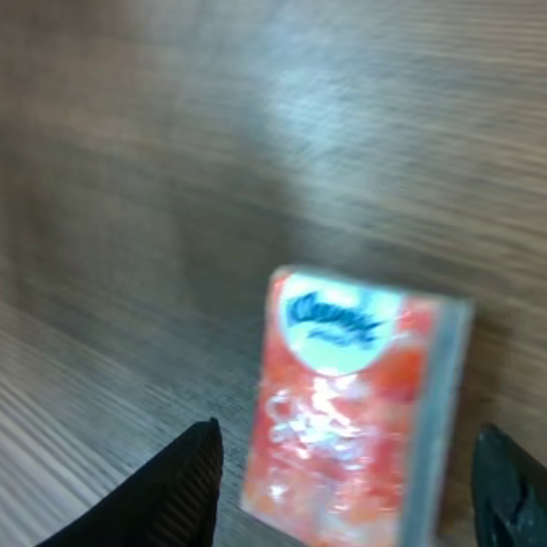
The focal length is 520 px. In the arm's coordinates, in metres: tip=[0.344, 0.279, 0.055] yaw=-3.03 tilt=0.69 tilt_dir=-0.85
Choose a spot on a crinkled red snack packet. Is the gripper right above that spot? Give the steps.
Crinkled red snack packet: at (362, 338)
Spot straight below the gripper: (410, 414)
Gap right in the picture: about -0.012 m
Gap up in the picture: about 0.018 m
Picture right, in the arm's axes = (cos(yaw), sin(yaw)) = (cos(-3.03), sin(-3.03)) = (-0.994, -0.111)
Picture up, in the arm's axes = (-sin(yaw), cos(yaw)) = (0.111, -0.994)
Move = gap right * picture right + gap up * picture up = -0.012 * (-0.994, -0.111) + 0.018 * (0.111, -0.994) = (0.014, -0.017) m
Goal = tip + move = (0.344, 0.279) + (0.014, -0.017) = (0.358, 0.262) m
Length of the move = sqrt(0.014^2 + (-0.017)^2) = 0.022 m
Lined up (within 0.02 m)? 0.022 >= 0.02, so no
